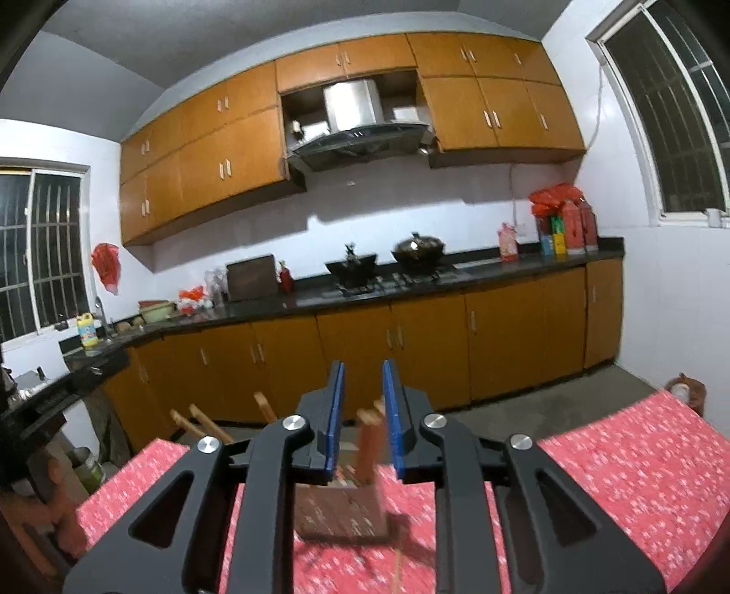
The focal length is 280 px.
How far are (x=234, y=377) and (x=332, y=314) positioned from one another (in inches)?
29.39

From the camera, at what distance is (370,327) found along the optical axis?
1.397 meters

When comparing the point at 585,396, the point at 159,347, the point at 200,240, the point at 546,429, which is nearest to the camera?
the point at 546,429

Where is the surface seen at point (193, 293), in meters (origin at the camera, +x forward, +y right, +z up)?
(1.979, -1.381, 0.030)

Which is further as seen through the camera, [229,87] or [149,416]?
[229,87]

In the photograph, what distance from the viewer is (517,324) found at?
4.382 feet

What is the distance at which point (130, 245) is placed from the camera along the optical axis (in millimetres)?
1771

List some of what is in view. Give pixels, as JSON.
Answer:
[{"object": "table", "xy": [615, 466]}]

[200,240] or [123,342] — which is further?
[200,240]

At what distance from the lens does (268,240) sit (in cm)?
194.9

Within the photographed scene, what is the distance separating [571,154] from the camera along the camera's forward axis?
1389mm

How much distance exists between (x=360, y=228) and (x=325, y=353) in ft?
2.941

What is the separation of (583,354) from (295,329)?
172.0cm

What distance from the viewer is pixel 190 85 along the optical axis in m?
1.430

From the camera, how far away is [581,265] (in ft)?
4.115

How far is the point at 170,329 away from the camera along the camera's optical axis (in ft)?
4.967

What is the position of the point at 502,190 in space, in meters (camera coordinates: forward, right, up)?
(1.747, 0.988, 0.759)

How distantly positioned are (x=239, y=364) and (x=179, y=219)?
1.136 meters
